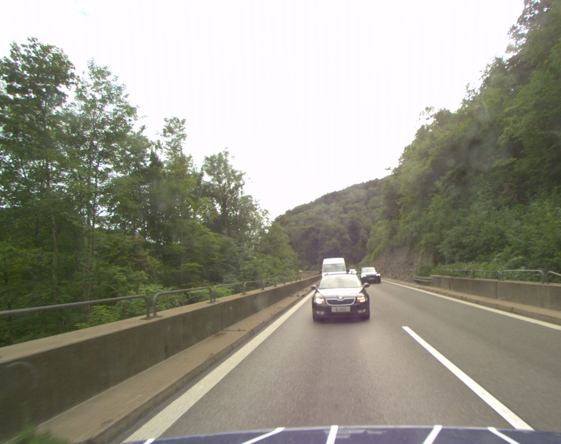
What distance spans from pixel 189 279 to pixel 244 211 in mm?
19757

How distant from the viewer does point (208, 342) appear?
22.4ft

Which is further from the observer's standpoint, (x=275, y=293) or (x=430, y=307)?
(x=275, y=293)

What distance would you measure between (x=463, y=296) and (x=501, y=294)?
294 centimetres

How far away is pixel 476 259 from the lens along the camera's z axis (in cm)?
1872

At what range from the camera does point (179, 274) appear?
32.6m

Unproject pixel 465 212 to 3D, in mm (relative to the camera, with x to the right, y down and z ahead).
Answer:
(15307, -933, 23561)

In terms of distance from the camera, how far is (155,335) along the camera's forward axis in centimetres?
504

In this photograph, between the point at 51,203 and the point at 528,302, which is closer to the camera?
the point at 528,302

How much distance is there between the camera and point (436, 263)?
22806 mm

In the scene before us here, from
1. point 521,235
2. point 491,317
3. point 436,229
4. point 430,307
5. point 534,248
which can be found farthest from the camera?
point 436,229

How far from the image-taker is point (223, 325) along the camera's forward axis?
7.63 metres

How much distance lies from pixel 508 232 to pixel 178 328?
16.7 m

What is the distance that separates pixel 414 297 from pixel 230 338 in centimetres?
1087

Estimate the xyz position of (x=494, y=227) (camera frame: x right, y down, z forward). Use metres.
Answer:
(13.31, 0.19, 17.28)

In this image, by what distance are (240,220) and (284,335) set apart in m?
40.9

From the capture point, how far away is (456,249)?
20035mm

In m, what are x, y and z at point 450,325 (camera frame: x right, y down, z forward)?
(4.69, 2.79, 7.50)

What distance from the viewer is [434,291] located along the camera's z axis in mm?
15874

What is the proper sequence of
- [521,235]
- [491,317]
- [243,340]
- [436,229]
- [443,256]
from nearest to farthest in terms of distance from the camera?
1. [243,340]
2. [491,317]
3. [521,235]
4. [443,256]
5. [436,229]

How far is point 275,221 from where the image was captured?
59.5m

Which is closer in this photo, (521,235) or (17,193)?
(521,235)

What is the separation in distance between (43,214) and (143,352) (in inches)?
991
